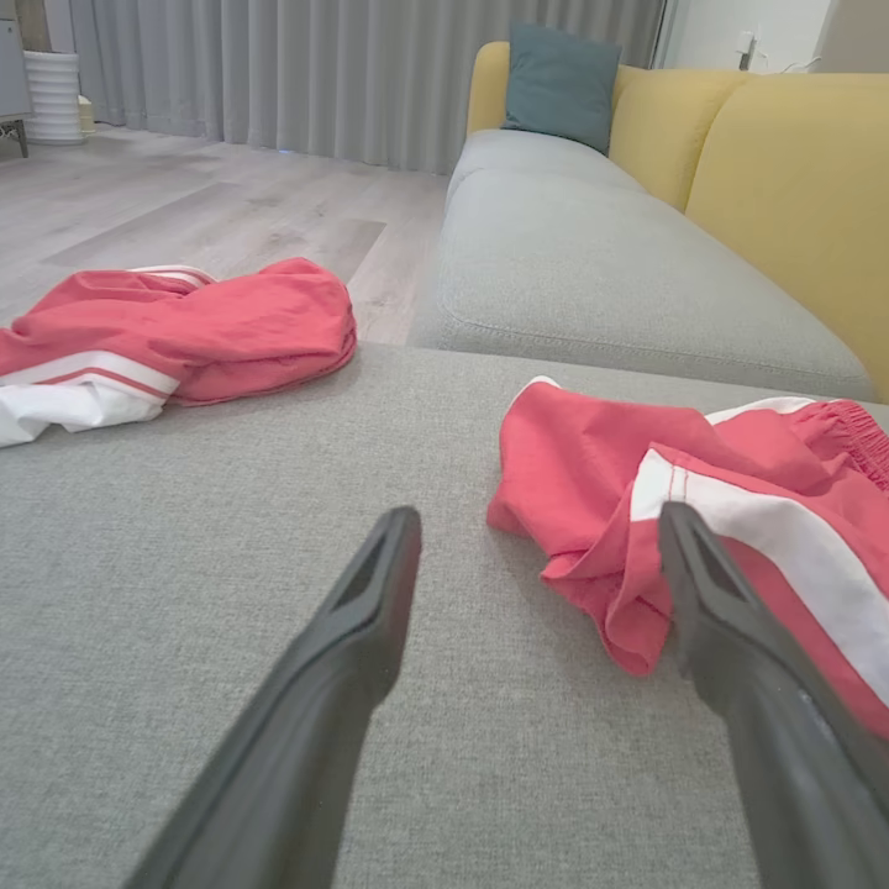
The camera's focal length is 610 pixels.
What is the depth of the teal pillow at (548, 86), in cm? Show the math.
Real size ≈ 43.1 cm
Edges: (509, 81), (611, 95)
Apparent size = √((611 − 509)² + (95 − 81)²) = 103 px
Depth = focal length × real size ÷ apparent size = 610 × 43.1 ÷ 103 = 255.3 cm
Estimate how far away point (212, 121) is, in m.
3.232
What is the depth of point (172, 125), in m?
3.222
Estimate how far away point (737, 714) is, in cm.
7.4
